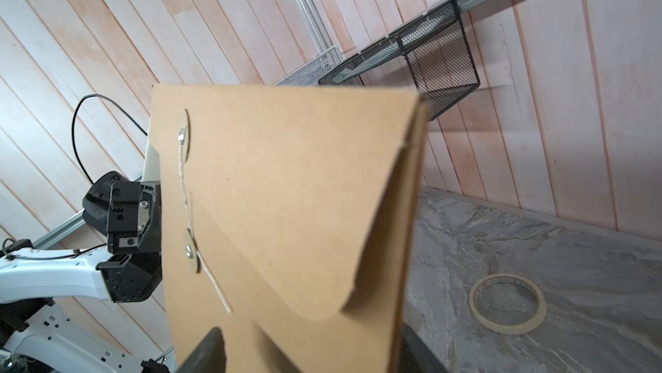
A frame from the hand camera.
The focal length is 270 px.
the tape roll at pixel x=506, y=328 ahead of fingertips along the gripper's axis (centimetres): 18.8
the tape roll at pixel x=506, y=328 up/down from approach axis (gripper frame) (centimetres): down: 23.6
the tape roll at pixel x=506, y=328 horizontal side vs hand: right
